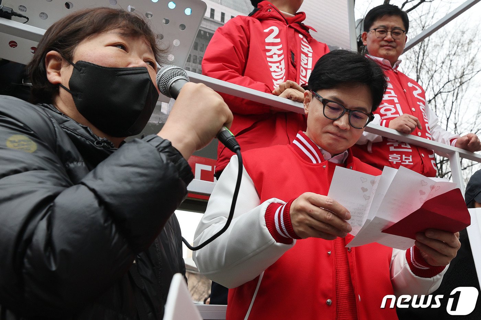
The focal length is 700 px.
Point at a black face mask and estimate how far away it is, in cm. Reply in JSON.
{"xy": [113, 97], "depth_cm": 119.5}
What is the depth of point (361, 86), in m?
1.673
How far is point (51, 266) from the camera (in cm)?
91.0
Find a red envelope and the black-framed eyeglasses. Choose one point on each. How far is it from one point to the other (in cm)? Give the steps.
Red envelope: at (434, 215), depth ≈ 124.3 cm
Black-framed eyeglasses: at (340, 111), depth ≈ 161.9 cm
Difference across the image ≈ 24.1 cm
Depth difference = 161.9 - 124.3 = 37.6 cm
Distance = √(difference across the image² + depth difference²) = √(24.1² + 37.6²) = 44.7 cm
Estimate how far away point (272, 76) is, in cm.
197.7
